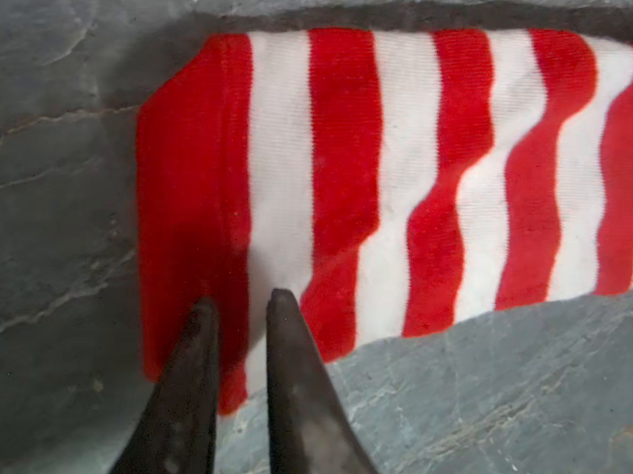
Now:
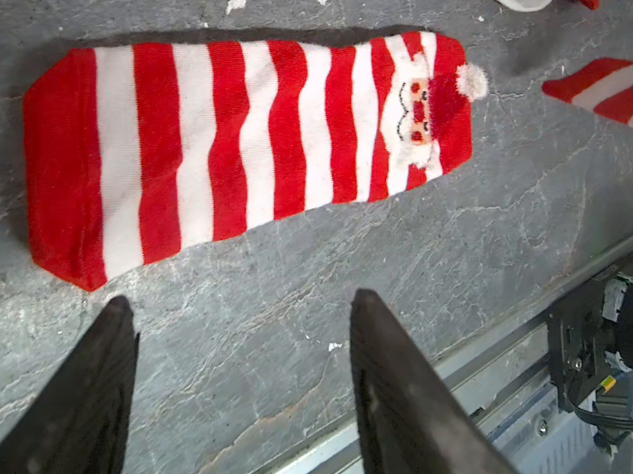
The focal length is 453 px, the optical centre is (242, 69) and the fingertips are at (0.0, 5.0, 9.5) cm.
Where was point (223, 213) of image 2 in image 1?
[421, 300]
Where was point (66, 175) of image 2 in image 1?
[198, 240]
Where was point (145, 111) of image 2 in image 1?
[325, 145]
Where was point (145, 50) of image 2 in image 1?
[329, 42]
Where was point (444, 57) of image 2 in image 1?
out of view
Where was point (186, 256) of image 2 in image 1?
[358, 354]
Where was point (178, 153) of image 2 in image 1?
[372, 216]
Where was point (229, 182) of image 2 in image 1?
[435, 255]
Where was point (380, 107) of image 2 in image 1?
out of view
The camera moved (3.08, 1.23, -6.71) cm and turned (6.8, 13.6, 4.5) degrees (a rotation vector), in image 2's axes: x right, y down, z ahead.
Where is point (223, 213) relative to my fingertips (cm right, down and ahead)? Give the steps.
Match in image 1: (421, 300)
Lens distortion: small
Corrected for the turn = (421, 300) rotated by (-6.8, -13.6, -4.5) degrees = (332, 342)
Parallax in y = 342 - 213 = 129 px
Pixels from centre = 342 - 69 = 273 px
Depth = (focal length * move down - pixels from centre * move ahead) / parallax = (453 * 1.23 - 273 * (-6.71)) / 129 = (557.19 - (-1831.83)) / 129 = 2389.02 / 129 = 18.5 cm
Right of the camera ≈ -0.8 cm
Down from the camera ≈ 5.5 cm
From the fingertips = (right, down, depth) - fingertips = (-0.8, 5.5, 18.5) - (0.0, 5.0, 9.5) = (-0.8, 0.5, 9.0) cm
Between the fingers? no
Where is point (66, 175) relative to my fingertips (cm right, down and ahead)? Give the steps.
Match in image 1: (198, 240)
Lens distortion: small
Corrected for the turn = (198, 240) rotated by (-6.8, -13.6, -4.5) degrees = (97, 324)
Parallax in y = 324 - 175 = 149 px
Pixels from centre = 324 - 69 = 255 px
Depth = (focal length * move down - pixels from centre * move ahead) / parallax = (453 * 1.23 - 255 * (-6.71)) / 149 = (557.19 - (-1711.05)) / 149 = 2268.24 / 149 = 15.2 cm
Right of the camera ≈ -5.9 cm
Down from the camera ≈ 3.4 cm
From the fingertips = (right, down, depth) - fingertips = (-5.9, 3.4, 15.2) - (0.0, 5.0, 9.5) = (-5.9, -1.6, 5.7) cm
Between the fingers? no
